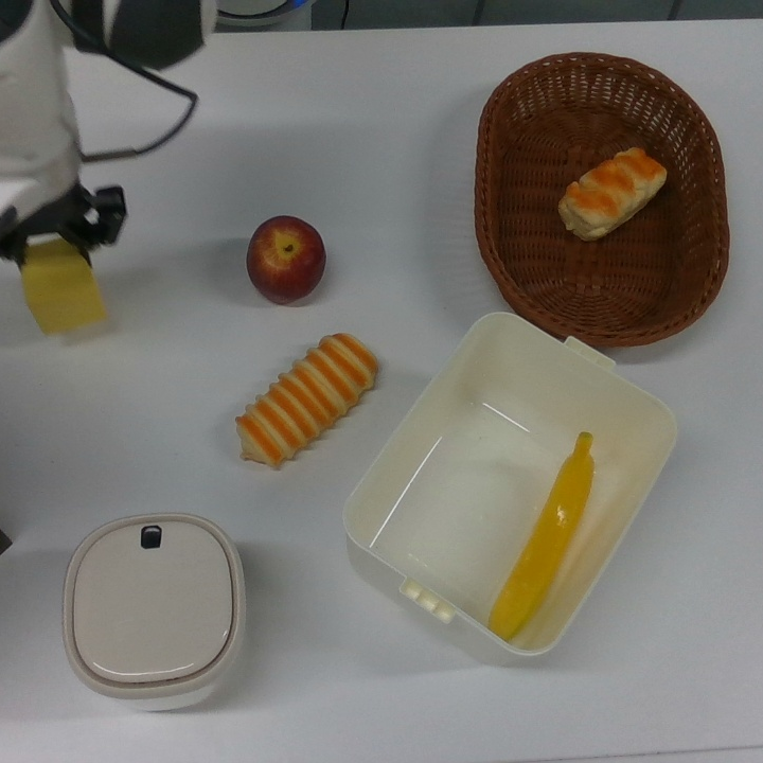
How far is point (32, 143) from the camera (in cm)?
62.1
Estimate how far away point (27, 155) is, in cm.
62.8
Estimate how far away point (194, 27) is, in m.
0.621
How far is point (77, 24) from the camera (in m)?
0.612
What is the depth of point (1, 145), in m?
0.611
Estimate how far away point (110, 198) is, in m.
0.782
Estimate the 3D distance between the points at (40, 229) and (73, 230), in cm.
5.8
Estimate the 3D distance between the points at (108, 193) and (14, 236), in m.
0.085
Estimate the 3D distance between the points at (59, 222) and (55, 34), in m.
0.187
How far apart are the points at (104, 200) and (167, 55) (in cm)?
18.1
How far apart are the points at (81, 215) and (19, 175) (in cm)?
13.5
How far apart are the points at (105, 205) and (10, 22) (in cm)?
25.7
